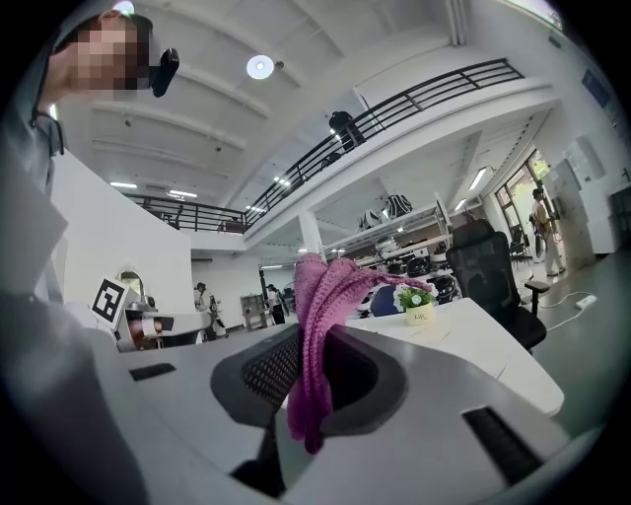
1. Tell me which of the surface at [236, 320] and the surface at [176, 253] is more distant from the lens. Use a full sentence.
Of the surface at [236, 320] and the surface at [176, 253], the more remote from the camera is the surface at [236, 320].
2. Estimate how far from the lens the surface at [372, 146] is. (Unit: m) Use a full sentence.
The z-distance from the camera to the surface at [372, 146] is 1.80 meters.
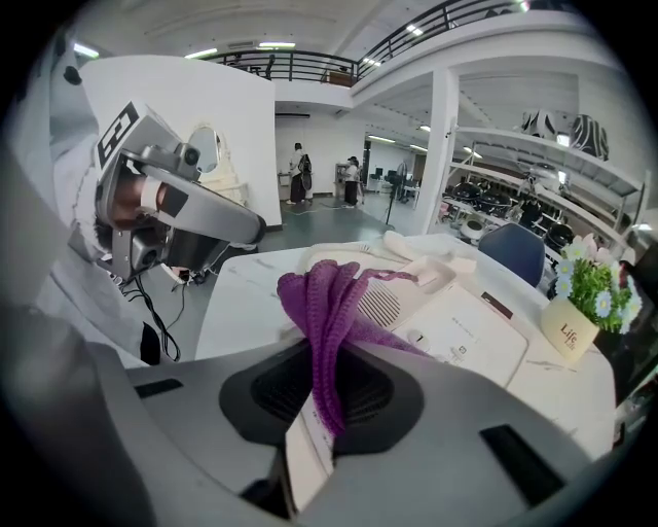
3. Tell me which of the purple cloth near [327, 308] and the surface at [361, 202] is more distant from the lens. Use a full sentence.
Of the purple cloth near [327, 308] and the surface at [361, 202], the more remote from the camera is the surface at [361, 202].
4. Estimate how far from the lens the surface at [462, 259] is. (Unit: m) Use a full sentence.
The z-distance from the camera to the surface at [462, 259] is 0.24 meters.
